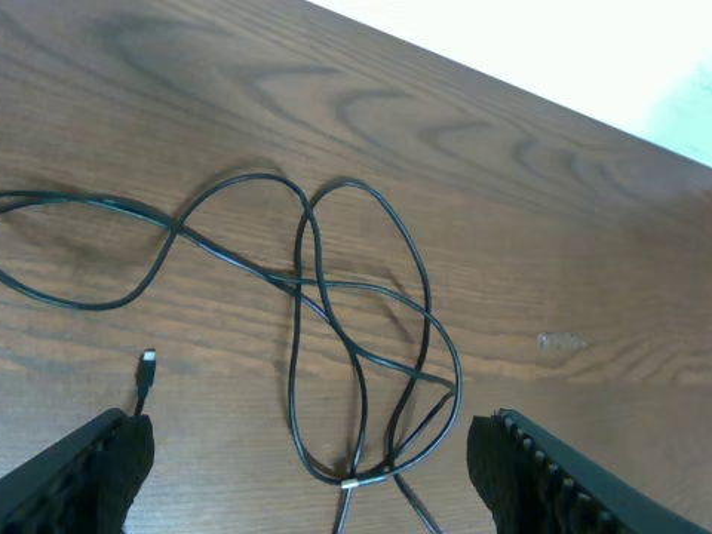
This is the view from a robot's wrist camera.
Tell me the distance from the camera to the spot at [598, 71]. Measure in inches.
23.1
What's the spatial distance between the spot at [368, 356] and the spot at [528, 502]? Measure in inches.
13.1
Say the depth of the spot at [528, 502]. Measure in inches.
3.3
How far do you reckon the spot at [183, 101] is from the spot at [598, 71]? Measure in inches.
18.9
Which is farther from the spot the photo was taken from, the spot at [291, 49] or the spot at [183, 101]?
spot at [291, 49]
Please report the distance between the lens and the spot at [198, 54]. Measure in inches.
15.2
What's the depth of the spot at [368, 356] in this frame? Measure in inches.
16.3
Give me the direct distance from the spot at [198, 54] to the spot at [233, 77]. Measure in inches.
1.3
